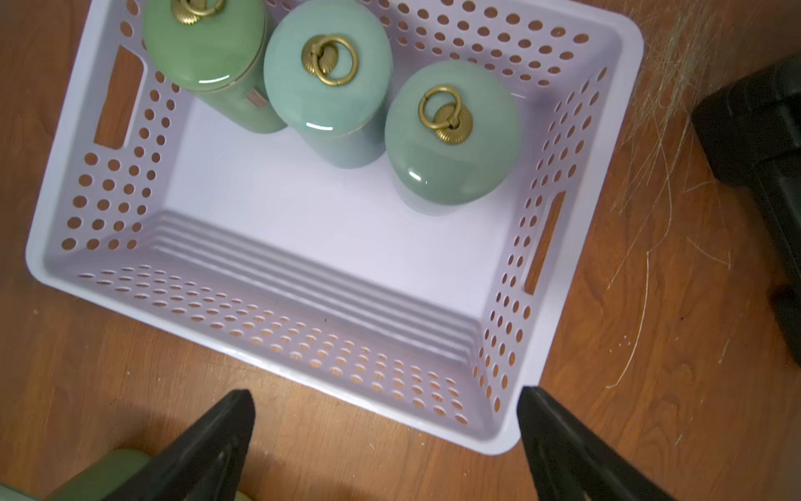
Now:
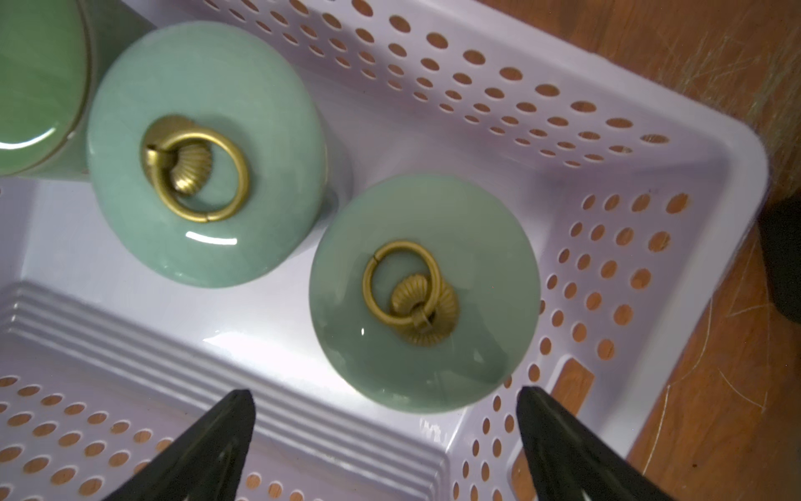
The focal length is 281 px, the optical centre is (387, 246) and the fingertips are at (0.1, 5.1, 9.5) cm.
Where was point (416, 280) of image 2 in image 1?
[448, 108]
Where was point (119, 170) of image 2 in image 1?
[287, 69]
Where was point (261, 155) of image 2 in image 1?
[362, 51]
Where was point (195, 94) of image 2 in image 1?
[329, 24]
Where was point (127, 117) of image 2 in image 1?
[294, 39]
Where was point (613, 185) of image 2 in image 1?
[570, 87]
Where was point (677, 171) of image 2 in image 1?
[598, 58]
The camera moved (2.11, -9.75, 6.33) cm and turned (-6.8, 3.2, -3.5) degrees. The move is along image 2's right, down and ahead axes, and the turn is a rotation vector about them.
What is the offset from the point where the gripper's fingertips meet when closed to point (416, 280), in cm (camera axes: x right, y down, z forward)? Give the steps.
Match in image 1: (448, 108)
Lens distortion: small, but non-square pixels can throw off triangulation
Estimated depth ≈ 8.4 cm
Right of the camera = (x - centre x) * depth / focal length = (416 - 387) * 8.4 / 281 = 0.9 cm
Down from the camera = (y - centre y) * depth / focal length = (280 - 246) * 8.4 / 281 = 1.0 cm
From the fingertips = (right, down, depth) - fingertips = (0.9, 1.0, 8.4) - (0.1, 5.1, 9.5) = (0.8, -4.1, -1.1) cm
Would the fingertips close on that exact spot? no
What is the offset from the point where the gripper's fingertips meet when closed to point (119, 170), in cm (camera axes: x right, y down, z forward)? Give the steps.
Match in image 1: (287, 69)
Lens distortion: small, but non-square pixels can throw off triangulation
Estimated depth ≈ 8.4 cm
Right of the camera ≈ -8.1 cm
Down from the camera ≈ -2.1 cm
From the fingertips = (right, down, depth) - fingertips = (-8.1, -2.1, 8.4) - (0.1, 5.1, 9.5) = (-8.2, -7.2, -1.1) cm
Would the fingertips close on that exact spot? no
